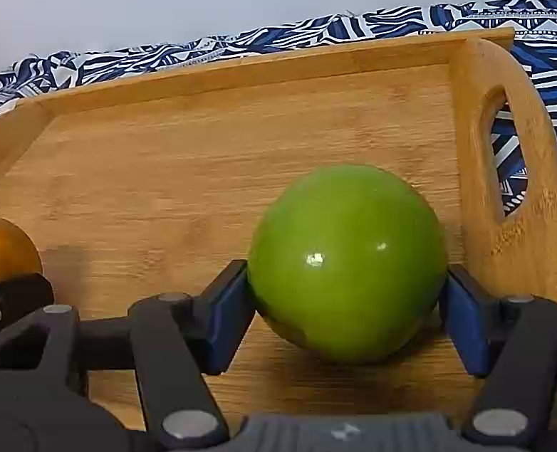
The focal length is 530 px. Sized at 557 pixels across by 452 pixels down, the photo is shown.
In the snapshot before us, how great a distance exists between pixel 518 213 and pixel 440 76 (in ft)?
0.49

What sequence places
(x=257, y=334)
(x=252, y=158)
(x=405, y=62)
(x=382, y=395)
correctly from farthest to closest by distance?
(x=405, y=62) > (x=252, y=158) > (x=257, y=334) > (x=382, y=395)

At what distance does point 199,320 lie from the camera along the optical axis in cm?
10.5

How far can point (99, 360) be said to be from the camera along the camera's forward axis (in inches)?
3.69

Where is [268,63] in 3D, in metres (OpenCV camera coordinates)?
(-0.007, -0.102, 0.326)

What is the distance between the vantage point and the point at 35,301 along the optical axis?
19.6cm

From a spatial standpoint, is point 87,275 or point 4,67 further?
point 4,67

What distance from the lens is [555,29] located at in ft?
1.13

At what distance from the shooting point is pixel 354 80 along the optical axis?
31.0cm

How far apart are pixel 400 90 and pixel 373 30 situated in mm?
156

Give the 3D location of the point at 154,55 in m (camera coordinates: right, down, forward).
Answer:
(-0.131, -0.170, 0.514)

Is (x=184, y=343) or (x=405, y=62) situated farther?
(x=405, y=62)

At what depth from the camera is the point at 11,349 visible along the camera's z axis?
8.2cm

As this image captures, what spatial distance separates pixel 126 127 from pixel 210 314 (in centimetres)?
26.4

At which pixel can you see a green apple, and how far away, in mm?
(347, 263), 116 mm

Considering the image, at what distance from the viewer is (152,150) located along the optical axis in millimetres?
308

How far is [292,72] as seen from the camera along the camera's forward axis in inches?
12.78

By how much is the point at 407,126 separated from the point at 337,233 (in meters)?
0.16
